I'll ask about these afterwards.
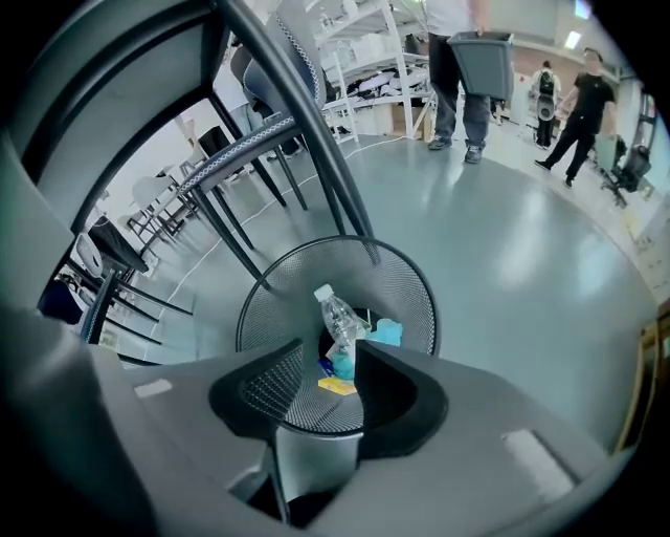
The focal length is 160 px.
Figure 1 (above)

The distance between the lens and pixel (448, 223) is 0.491 m.
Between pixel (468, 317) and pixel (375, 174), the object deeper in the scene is pixel (375, 174).
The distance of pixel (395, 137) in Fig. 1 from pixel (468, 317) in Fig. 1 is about 1.467 m.
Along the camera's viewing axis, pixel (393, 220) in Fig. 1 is 0.574 m out.
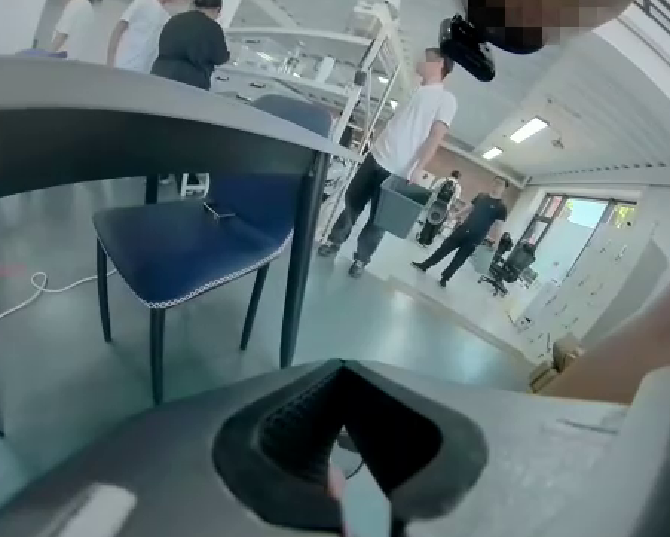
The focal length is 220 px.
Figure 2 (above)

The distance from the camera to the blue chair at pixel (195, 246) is 0.463 m.
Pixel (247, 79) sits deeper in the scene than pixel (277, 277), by 0.198 m.
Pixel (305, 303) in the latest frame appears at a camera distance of 1.099 m.
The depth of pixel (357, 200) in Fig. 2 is 1.399 m.
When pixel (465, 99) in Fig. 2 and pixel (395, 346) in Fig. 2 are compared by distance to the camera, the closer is pixel (395, 346) in Fig. 2.
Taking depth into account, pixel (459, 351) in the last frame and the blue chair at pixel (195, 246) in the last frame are 1.464 m apart.
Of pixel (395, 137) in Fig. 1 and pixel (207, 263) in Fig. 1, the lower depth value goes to pixel (207, 263) in Fig. 1.
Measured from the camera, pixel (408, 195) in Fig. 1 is 0.634 m away.
